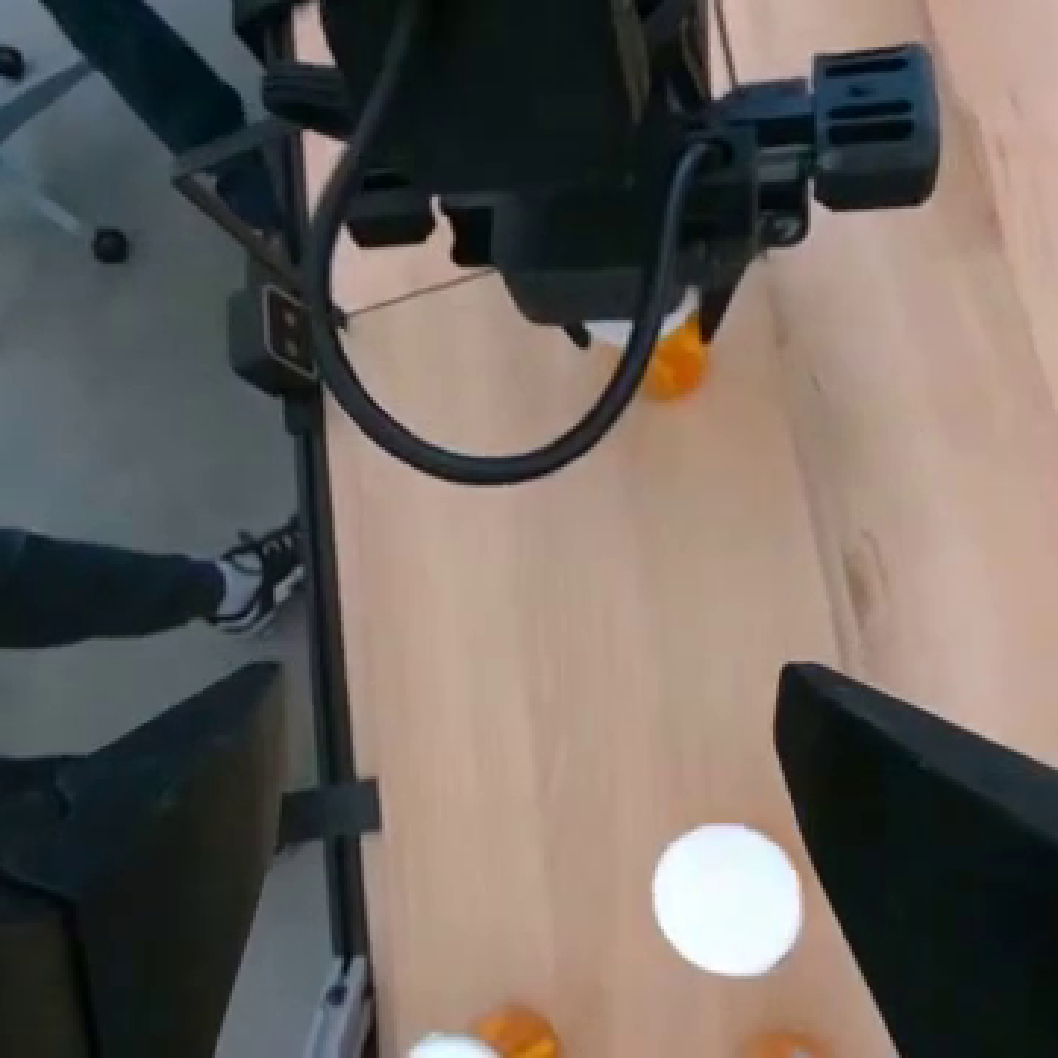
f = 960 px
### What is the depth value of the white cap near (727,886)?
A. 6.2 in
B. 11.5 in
B

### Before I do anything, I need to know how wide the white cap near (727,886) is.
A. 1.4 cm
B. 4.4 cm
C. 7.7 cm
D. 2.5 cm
B

